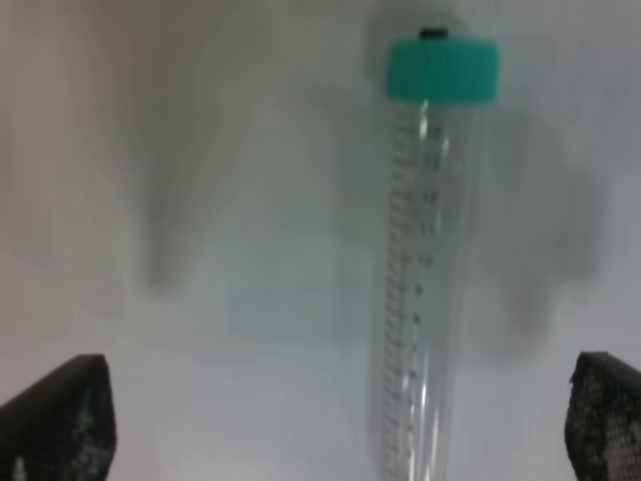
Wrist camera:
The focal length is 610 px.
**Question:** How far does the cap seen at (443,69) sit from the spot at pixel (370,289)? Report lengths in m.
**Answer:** About 0.050 metres.

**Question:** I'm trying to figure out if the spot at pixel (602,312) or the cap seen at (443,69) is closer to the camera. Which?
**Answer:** The cap seen at (443,69).

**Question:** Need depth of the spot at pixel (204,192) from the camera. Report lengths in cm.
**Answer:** About 13.0 centimetres.

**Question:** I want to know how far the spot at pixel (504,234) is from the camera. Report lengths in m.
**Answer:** About 0.131 metres.

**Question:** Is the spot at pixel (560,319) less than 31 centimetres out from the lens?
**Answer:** Yep.

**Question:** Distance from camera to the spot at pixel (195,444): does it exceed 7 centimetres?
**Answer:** Yep.

